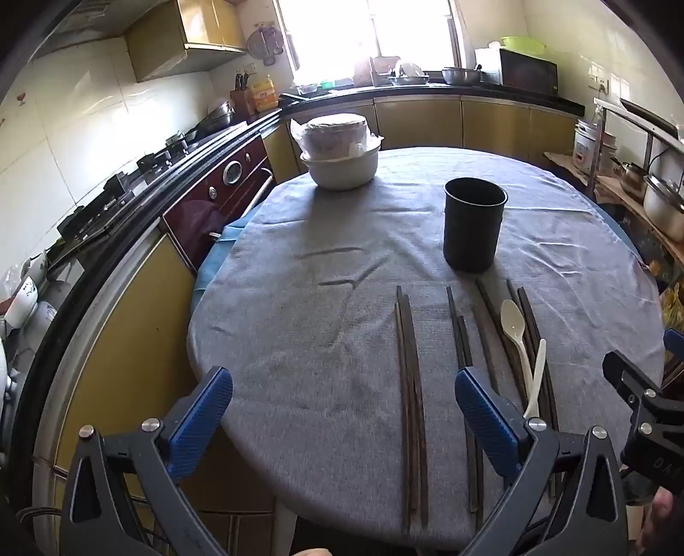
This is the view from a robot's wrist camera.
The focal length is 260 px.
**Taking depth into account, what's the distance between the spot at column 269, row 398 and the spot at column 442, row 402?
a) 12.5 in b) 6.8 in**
b)

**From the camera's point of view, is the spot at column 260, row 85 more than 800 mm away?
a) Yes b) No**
a)

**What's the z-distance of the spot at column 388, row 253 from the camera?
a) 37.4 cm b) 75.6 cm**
a)

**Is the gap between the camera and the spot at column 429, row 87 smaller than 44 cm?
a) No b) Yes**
a)

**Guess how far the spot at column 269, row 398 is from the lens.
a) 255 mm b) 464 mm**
a)

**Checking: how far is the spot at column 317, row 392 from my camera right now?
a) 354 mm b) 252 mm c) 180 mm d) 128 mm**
b)

